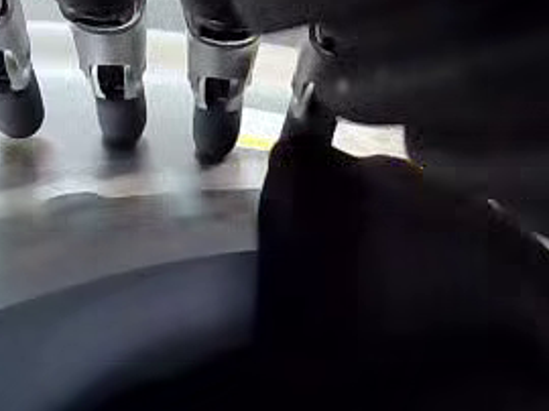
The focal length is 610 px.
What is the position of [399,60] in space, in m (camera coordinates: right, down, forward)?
(0.014, -0.016, 0.071)

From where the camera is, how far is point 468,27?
6.3 centimetres

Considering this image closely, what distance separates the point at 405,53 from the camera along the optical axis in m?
0.070

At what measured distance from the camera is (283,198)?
0.128 m

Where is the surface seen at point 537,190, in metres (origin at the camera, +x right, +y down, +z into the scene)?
(0.030, -0.002, 0.073)

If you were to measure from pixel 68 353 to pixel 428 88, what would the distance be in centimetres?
7.0

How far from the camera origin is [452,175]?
0.267 feet

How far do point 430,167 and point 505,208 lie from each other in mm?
11

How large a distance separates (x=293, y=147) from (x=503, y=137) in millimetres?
71

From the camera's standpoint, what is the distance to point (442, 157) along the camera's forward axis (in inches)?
3.11

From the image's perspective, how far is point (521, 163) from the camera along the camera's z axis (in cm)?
7.1

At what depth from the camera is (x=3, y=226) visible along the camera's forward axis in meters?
0.121

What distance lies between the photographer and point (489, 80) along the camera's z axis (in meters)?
0.065

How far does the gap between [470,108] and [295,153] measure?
0.227 feet

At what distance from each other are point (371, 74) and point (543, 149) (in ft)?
0.070

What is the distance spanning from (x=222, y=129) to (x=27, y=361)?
0.075 m

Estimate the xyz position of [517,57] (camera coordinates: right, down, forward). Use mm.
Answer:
(24, -14, 62)

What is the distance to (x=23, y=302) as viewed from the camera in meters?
0.105
